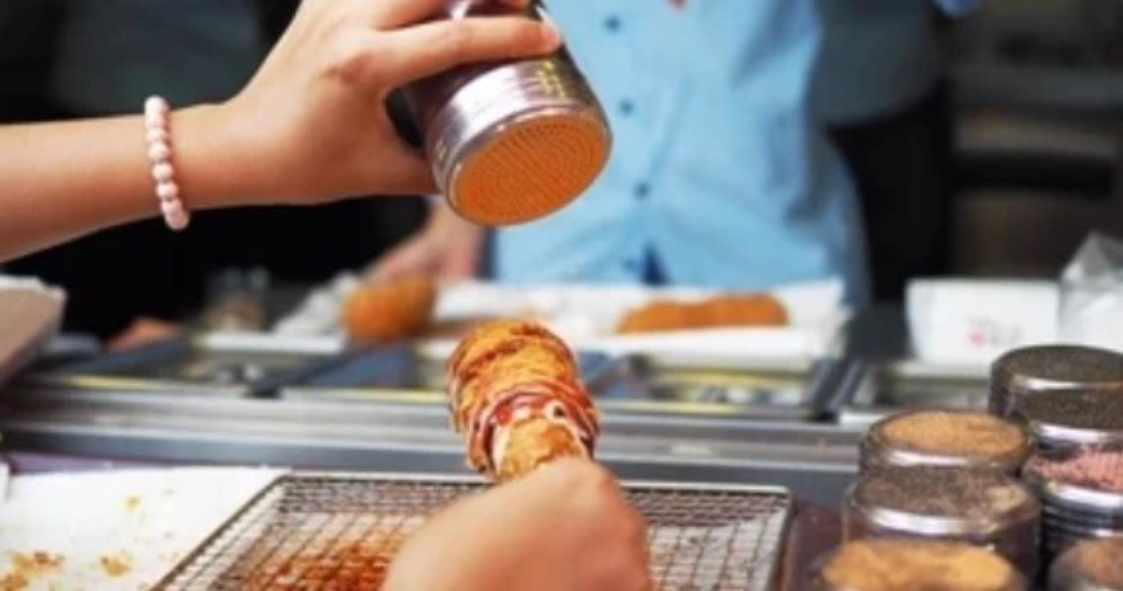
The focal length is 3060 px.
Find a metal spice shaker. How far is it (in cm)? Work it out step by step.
Location: (947, 511)
Opposite edges: (846, 498), (1039, 523)
Apparent size = √((1039 - 846)² + (523 - 498)²) = 195 px
True size ≈ 7.6 cm
Depth = focal length × true size / apparent size = 3060 × 7.6 / 195 = 119.3 cm
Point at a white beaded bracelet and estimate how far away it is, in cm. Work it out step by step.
Location: (163, 163)
Opposite edges: (151, 96), (177, 229)
Apparent size = √((177 - 151)² + (229 - 96)²) = 136 px
True size ≈ 5.7 cm
Depth = focal length × true size / apparent size = 3060 × 5.7 / 136 = 128.2 cm
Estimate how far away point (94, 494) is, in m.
1.422
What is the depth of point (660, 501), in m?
1.361
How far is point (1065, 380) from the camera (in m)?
1.293
